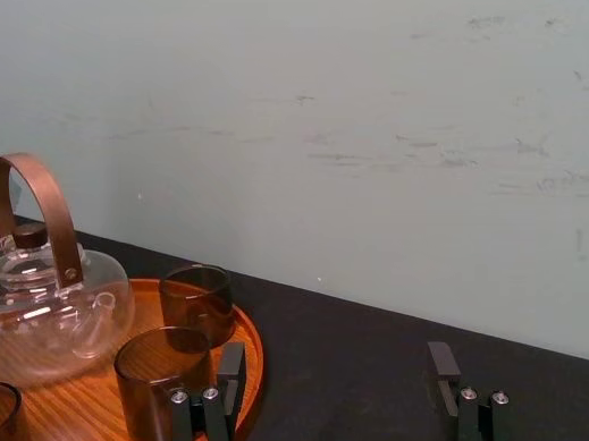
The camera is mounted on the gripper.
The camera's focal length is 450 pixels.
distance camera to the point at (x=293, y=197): 529 millimetres
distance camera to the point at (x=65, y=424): 349 millimetres
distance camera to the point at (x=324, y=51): 456 millimetres
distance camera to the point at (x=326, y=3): 440 millimetres
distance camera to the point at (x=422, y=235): 455 millimetres
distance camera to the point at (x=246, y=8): 489 millimetres
